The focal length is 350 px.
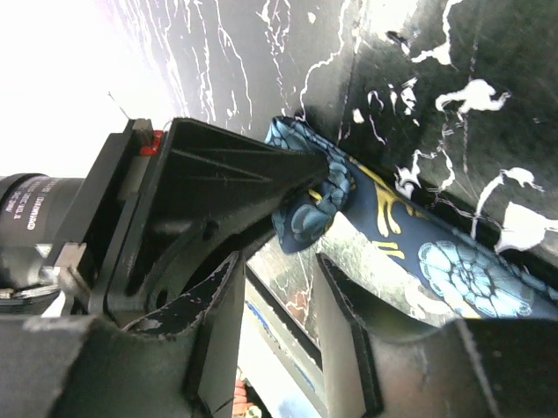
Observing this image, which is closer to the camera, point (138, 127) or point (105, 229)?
point (105, 229)

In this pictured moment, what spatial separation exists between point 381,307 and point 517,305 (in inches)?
2.73

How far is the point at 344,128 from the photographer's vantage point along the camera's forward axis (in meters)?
0.170

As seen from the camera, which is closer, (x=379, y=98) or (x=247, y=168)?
(x=379, y=98)

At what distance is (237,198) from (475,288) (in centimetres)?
10.3

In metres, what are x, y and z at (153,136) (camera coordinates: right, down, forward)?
(-0.060, -0.035, 0.167)

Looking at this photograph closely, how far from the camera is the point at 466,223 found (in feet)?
0.447

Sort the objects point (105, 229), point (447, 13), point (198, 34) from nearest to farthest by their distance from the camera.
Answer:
1. point (447, 13)
2. point (105, 229)
3. point (198, 34)

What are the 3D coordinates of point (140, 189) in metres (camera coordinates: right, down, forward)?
(-0.058, -0.008, 0.144)

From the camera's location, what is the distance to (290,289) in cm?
33.1

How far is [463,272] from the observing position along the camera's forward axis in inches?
5.23

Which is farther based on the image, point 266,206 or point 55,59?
point 55,59

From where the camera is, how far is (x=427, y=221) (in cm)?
14.4

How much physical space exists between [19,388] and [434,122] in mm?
136

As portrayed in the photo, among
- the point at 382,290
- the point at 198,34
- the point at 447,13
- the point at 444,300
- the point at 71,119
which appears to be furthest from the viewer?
the point at 71,119

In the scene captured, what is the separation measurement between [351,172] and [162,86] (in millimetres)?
288

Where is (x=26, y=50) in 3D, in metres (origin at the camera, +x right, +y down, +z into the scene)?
(-0.436, -0.274, 0.597)

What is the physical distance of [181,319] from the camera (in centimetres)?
7.7

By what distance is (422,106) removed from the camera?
129mm

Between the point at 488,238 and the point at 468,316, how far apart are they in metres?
0.035

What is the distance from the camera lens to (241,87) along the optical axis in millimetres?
235

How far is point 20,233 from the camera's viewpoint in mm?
131

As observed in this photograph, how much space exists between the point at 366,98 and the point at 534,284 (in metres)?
0.097
